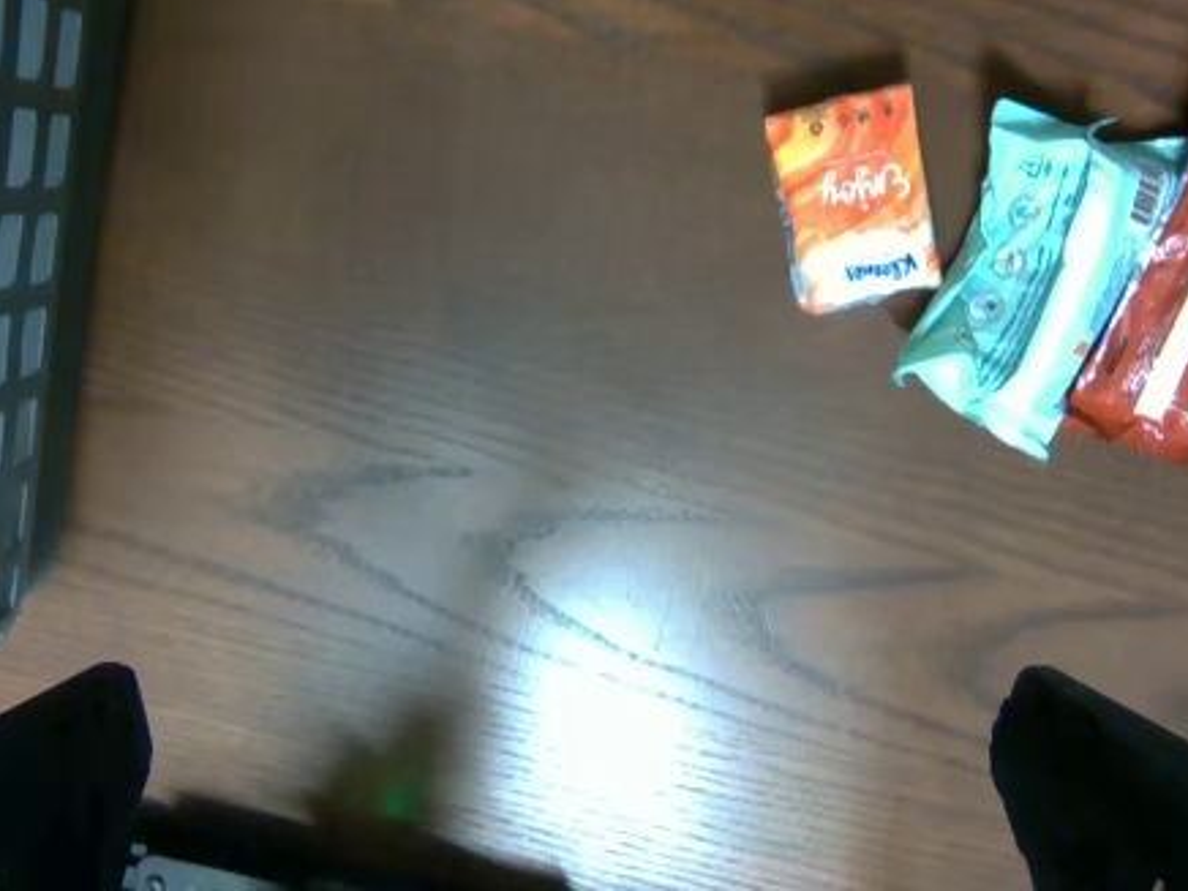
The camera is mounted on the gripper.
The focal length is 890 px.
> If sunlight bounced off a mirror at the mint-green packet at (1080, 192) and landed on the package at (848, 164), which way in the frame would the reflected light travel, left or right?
left
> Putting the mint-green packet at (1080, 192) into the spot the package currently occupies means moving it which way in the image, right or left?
left
